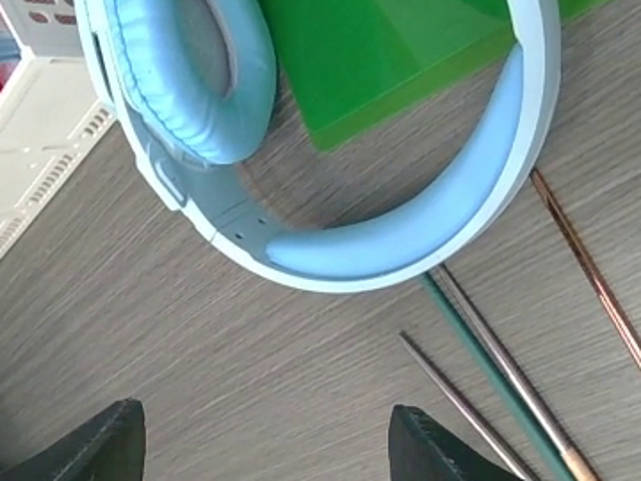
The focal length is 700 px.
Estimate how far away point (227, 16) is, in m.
0.326
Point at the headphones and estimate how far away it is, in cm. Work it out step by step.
Pixel: (173, 27)
Edges: (100, 97), (556, 97)
Size in pixels = 556 - 100 = 456 px
True size ≈ 18.2 cm
Distance = focal length * true size / size in pixels = 700 * 18.2 / 456 = 27.9 cm
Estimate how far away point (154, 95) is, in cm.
28.5
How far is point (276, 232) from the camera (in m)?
0.345
